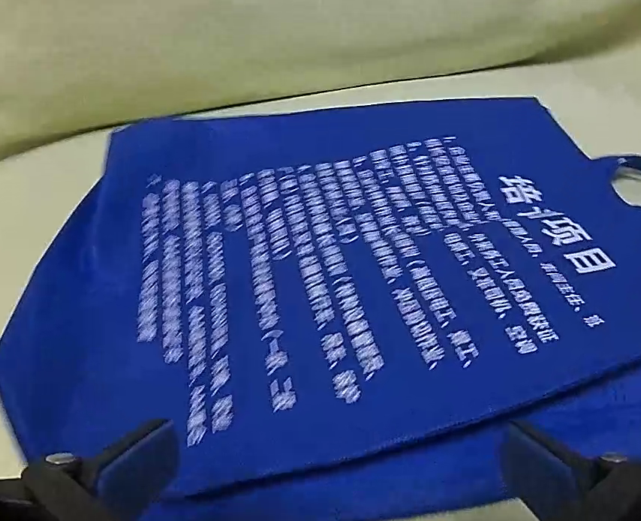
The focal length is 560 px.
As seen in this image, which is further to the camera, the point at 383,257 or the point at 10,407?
the point at 383,257

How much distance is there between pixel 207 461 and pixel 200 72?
1.411ft

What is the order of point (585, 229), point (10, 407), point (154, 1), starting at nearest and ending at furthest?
point (10, 407) < point (585, 229) < point (154, 1)

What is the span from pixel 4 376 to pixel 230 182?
0.639 ft

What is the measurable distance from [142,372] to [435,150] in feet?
0.81

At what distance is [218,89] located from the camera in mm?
554

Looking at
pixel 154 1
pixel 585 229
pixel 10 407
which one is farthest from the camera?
pixel 154 1

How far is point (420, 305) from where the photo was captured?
26.6 centimetres

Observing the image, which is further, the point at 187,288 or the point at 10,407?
the point at 187,288

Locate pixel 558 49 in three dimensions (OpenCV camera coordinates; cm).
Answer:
(27.9, -25.5, 58.1)

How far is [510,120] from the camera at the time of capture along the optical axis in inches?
16.21

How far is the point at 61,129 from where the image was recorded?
1.853 feet

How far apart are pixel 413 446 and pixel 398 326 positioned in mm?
59

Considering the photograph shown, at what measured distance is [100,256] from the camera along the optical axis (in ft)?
1.04

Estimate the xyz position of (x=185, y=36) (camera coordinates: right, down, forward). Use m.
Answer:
(-0.136, -0.225, 0.512)

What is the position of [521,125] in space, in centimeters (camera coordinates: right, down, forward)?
(15.5, -10.7, 40.3)

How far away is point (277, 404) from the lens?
0.23 m

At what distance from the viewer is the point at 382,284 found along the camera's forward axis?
282 mm

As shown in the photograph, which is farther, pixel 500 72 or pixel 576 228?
pixel 500 72

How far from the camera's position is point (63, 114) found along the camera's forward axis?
550mm

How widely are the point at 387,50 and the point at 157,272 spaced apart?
0.36 m

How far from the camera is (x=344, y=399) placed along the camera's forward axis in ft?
0.76

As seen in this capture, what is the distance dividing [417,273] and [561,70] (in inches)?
17.34
